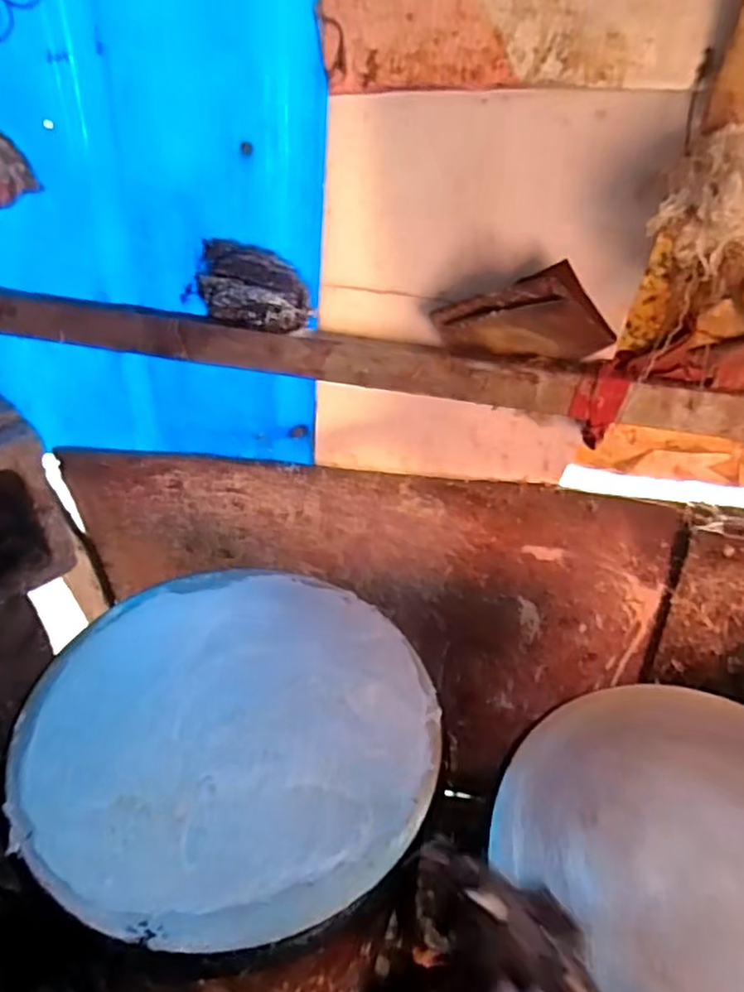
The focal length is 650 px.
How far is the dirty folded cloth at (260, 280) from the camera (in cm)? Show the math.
Opposite edges: (195, 287), (306, 287)
True size ~ 11.7 cm
Size in the image = 306 - 195 = 111 px
Depth = focal length * true size / size in the image = 650 * 11.7 / 111 = 68.5 cm
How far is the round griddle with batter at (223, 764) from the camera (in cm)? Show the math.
Opposite edges: (5, 769), (440, 766)
True size ~ 39.9 cm
Size in the image = sqrt((440 - 5)**2 + (769 - 766)**2) = 435 px
Depth = focal length * true size / size in the image = 650 * 39.9 / 435 = 59.6 cm
